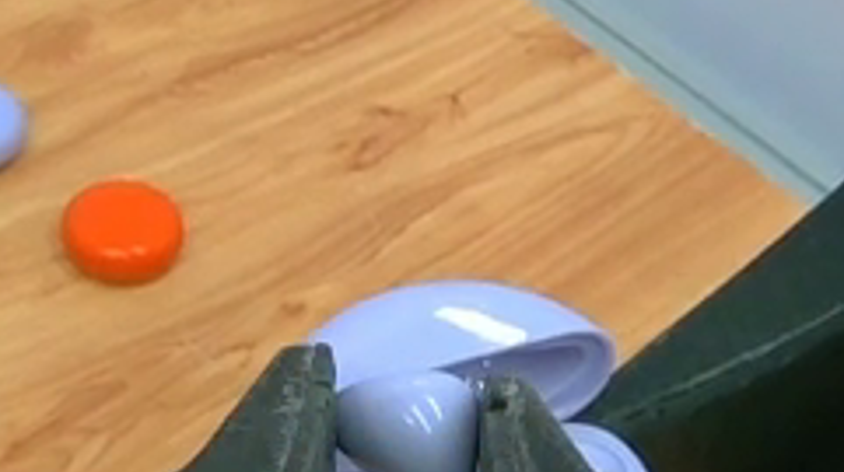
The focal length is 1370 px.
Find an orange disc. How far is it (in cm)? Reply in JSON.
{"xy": [124, 225], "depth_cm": 55.2}
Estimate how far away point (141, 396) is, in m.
0.519
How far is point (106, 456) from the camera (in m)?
0.496
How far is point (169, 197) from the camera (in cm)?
56.7
